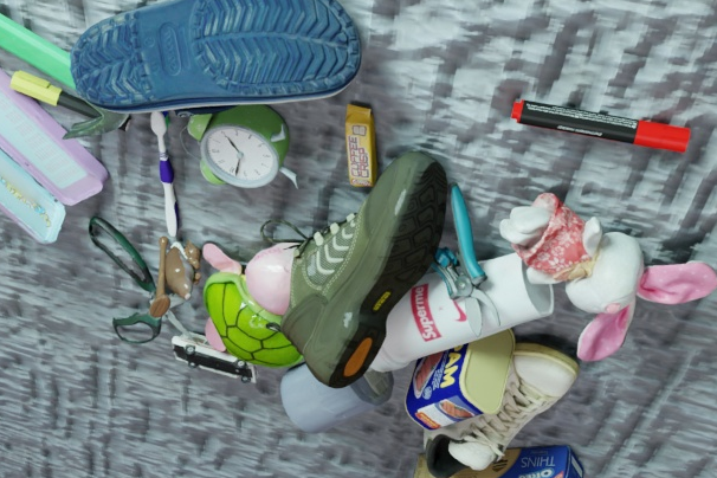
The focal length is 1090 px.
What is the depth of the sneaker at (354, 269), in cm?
105.4
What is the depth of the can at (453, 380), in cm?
116.2
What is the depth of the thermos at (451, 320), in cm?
111.5
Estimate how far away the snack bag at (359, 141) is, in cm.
102.3
